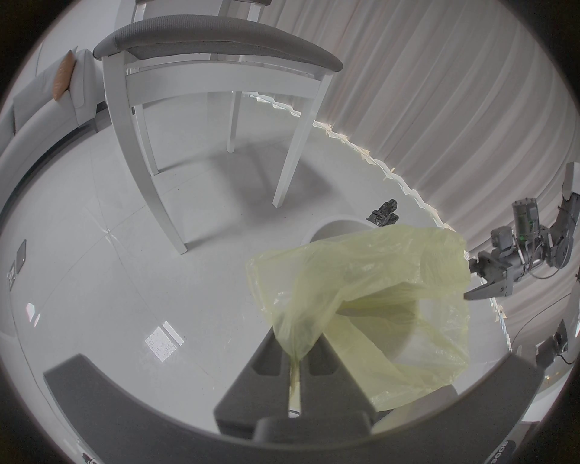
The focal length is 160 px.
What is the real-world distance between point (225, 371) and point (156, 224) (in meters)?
0.432

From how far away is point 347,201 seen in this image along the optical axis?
0.685m

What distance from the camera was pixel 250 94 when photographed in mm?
1296

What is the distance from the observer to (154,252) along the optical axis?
1.098 feet

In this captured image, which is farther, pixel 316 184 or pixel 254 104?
pixel 254 104

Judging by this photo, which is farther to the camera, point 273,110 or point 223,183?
point 273,110

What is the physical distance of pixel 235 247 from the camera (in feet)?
1.374

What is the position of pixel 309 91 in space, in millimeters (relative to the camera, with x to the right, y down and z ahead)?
(35, -269, 233)

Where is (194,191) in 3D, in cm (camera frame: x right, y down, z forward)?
(-32.5, -14.3, 47.3)

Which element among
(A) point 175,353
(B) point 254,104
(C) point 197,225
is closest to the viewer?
(A) point 175,353

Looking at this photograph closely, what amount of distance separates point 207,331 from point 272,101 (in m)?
1.783

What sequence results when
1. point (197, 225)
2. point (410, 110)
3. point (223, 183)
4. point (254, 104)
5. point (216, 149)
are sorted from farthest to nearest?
point (254, 104)
point (410, 110)
point (216, 149)
point (223, 183)
point (197, 225)

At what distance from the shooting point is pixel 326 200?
25.31 inches

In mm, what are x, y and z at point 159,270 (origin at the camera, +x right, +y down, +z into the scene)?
(-332, 94, 319)

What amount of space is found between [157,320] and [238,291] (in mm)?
211

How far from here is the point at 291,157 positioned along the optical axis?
38.0cm

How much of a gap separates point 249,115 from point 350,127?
0.781 metres

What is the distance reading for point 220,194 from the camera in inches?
19.59

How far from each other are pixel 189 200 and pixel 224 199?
11.7cm

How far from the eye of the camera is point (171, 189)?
44.8 centimetres

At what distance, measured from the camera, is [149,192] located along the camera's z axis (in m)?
0.191

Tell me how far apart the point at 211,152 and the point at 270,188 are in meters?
0.334

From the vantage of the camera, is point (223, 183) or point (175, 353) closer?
point (175, 353)
